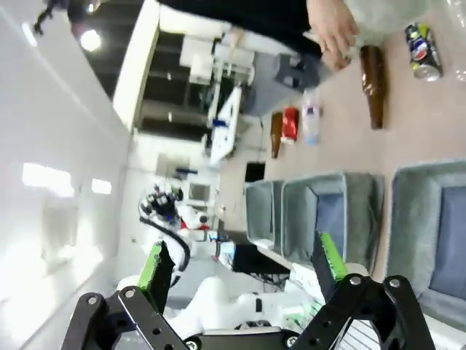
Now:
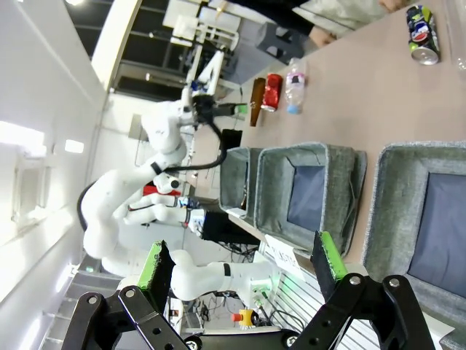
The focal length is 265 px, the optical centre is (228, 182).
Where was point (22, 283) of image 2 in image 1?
[52, 319]
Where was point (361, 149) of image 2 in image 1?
[378, 173]
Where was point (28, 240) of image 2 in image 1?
[58, 277]
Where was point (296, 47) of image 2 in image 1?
[311, 74]
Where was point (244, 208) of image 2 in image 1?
[271, 238]
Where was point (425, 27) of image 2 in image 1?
[424, 44]
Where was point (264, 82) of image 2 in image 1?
[281, 116]
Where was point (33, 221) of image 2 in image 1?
[62, 259]
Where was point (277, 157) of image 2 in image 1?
[300, 188]
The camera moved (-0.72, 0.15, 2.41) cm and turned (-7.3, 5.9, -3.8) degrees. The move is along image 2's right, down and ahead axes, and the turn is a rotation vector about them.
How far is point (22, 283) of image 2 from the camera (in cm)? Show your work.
Match in image 1: (52, 319)
Lens distortion: too large to triangulate
Estimated depth ≈ 224.9 cm
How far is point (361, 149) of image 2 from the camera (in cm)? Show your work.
Match in image 1: (378, 173)
Lens distortion: too large to triangulate
Estimated depth ≈ 44.5 cm
